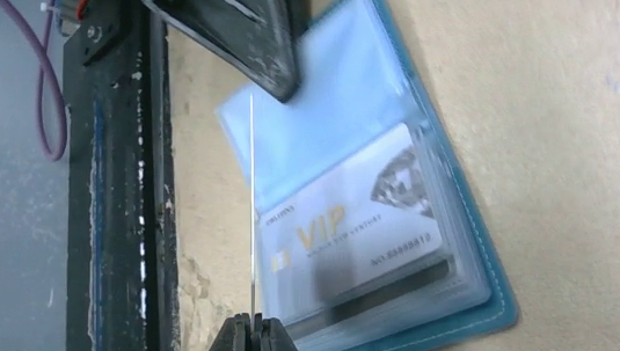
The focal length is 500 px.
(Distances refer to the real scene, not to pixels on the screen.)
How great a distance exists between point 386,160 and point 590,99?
6.8 centimetres

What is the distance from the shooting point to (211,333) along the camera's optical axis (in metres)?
0.27

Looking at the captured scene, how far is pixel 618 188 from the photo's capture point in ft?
0.53

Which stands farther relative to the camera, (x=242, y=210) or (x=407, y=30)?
(x=242, y=210)

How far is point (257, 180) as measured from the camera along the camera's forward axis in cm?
25.3

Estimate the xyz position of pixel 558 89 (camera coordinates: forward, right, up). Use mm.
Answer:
(178, 82, 28)

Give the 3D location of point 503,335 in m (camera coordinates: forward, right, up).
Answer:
(0.173, 0.065, -0.054)

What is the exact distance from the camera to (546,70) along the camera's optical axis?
18.1 cm

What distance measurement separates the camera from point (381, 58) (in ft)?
0.70

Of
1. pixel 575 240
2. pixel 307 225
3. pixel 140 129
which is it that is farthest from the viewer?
pixel 140 129

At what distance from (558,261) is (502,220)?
22 mm

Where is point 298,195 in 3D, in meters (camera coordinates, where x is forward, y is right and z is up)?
(0.227, -0.006, -0.009)

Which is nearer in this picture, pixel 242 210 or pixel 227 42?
pixel 227 42

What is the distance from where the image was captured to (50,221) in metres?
0.43

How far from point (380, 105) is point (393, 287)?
7.3 centimetres

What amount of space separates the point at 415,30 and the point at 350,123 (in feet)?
0.15

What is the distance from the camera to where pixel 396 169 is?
0.634 ft

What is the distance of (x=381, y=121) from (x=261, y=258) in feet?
0.27

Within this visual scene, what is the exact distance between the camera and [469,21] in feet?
0.67

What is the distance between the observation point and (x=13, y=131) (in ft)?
1.78

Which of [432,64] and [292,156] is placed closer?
[432,64]

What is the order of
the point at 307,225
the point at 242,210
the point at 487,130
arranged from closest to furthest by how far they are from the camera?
the point at 487,130
the point at 307,225
the point at 242,210

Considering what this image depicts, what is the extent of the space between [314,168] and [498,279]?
3.49 inches
